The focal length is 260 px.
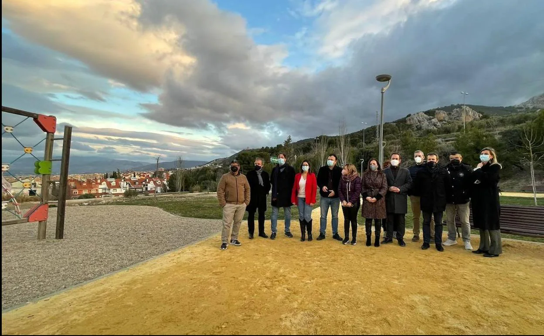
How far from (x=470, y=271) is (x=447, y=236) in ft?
8.19

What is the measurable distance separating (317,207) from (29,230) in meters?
11.2

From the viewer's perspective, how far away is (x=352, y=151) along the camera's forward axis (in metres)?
39.7

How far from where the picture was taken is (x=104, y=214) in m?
11.1

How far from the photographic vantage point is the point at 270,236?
248 inches

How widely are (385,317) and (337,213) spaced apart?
3.39 meters

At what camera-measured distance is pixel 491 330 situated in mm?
2559

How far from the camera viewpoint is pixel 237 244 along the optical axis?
559cm

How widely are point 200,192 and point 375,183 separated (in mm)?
27069

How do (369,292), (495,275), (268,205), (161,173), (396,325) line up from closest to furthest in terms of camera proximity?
(396,325) → (369,292) → (495,275) → (268,205) → (161,173)

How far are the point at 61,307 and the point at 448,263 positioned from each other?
5.66 metres

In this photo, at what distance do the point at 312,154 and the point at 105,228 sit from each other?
114 ft

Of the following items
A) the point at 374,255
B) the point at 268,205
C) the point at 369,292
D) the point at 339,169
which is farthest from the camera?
the point at 268,205

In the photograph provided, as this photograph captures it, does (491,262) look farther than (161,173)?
No

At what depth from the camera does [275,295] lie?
10.6 feet

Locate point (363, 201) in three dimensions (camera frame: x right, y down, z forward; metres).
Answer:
(2.02, 0.73, 5.64)

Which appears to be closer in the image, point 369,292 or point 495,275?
point 369,292

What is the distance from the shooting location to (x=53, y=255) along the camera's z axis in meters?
5.21

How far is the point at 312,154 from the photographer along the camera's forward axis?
4044 centimetres

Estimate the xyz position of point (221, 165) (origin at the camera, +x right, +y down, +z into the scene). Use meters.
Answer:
(-12.63, -0.60, 64.31)

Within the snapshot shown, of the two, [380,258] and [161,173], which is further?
[161,173]

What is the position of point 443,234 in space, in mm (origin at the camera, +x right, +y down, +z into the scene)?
(4378, 1701, 6562)

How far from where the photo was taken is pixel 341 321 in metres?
2.66
